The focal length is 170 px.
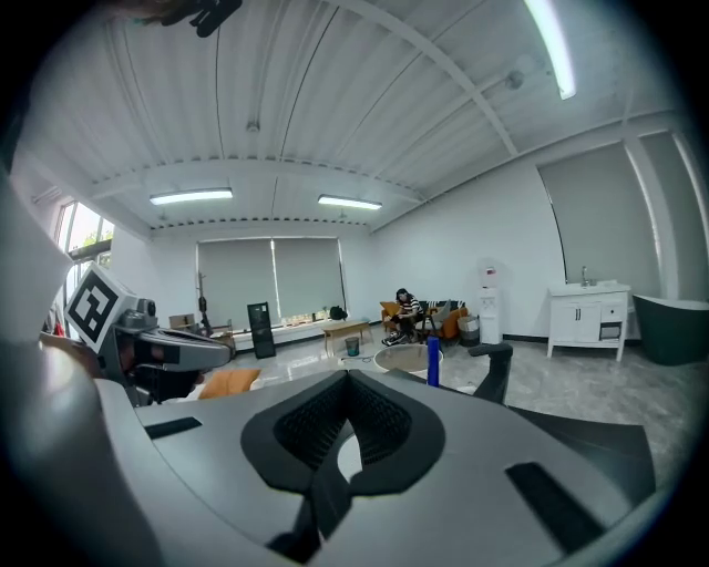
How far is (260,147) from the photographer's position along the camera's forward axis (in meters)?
1.441

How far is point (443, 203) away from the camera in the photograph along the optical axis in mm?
2733

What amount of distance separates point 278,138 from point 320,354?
10.235 feet

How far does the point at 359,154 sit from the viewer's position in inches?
72.64

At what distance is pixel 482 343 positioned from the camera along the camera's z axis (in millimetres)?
2117

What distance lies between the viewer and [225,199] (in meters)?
2.206

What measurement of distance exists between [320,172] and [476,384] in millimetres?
3130

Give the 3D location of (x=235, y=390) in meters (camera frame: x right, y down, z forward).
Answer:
(-0.929, 0.819, 1.042)

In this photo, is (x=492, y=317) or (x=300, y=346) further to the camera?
(x=300, y=346)

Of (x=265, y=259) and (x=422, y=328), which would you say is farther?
(x=265, y=259)

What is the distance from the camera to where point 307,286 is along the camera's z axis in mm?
3815

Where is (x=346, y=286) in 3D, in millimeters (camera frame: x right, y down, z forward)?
(-152, -32, 4164)

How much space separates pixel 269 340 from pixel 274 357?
311mm

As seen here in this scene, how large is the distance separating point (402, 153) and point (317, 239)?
2693mm

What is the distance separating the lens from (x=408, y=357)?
1.596 m

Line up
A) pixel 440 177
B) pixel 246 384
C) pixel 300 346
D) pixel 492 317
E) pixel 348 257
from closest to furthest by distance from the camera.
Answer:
pixel 246 384 → pixel 492 317 → pixel 440 177 → pixel 300 346 → pixel 348 257

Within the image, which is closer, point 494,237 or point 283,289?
point 494,237

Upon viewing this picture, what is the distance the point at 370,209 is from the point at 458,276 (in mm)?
2320

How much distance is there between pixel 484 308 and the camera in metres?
2.086

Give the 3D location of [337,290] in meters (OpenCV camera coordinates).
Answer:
(-0.371, 0.079, 4.126)

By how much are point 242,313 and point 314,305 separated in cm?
161.3

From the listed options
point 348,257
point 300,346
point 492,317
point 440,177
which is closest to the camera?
point 492,317

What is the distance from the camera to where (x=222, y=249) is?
297.3 centimetres
